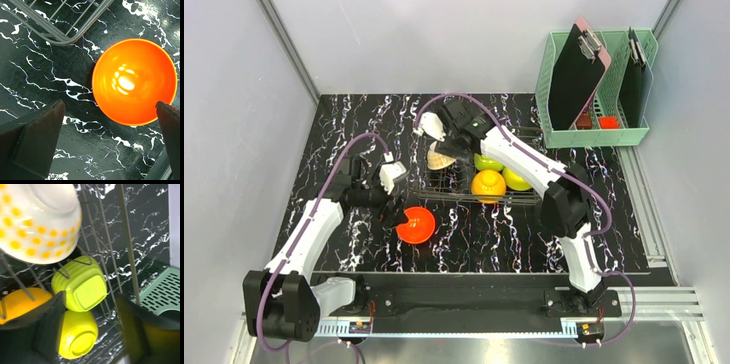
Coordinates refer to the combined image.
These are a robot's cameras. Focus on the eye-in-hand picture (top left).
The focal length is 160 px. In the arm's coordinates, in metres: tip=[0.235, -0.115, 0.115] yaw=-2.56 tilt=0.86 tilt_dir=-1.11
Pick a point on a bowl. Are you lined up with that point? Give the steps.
Bowl: pixel (134, 81)
Where the gripper would land if it went straight down: (105, 97)
Gap right in the picture: about 0.044 m
Gap up in the picture: about 0.021 m
Picture right, in the arm's axes = (cos(yaw), sin(yaw)) = (cos(-2.56), sin(-2.56)) = (-0.836, -0.549)
Picture up, in the arm's axes = (-sin(yaw), cos(yaw)) = (0.549, -0.836)
Move = gap right * picture right + gap up * picture up = 0.044 * (-0.836, -0.549) + 0.021 * (0.549, -0.836) = (-0.025, -0.042) m
Target = tip + move = (0.235, -0.115) + (-0.025, -0.042) = (0.210, -0.157) m
Distance to move = sqrt((-0.025)^2 + (-0.042)^2) = 0.049 m
Lined up (within 0.02 m)? 0.049 >= 0.02, so no
